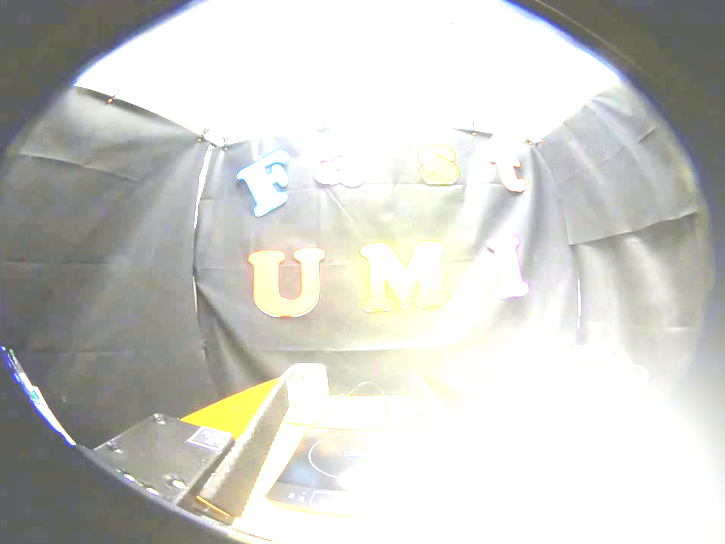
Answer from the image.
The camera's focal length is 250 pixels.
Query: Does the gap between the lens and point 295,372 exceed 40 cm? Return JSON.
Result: {"value": true}
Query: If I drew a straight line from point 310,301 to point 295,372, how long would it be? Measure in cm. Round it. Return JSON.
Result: {"value_cm": 34}
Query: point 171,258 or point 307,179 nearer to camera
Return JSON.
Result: {"value": "point 171,258"}
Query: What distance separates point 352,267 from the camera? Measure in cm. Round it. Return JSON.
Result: {"value_cm": 93}
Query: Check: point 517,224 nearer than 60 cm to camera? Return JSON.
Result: {"value": false}
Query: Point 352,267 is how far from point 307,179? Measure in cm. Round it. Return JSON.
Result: {"value_cm": 49}
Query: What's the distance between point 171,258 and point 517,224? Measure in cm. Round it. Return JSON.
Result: {"value_cm": 147}
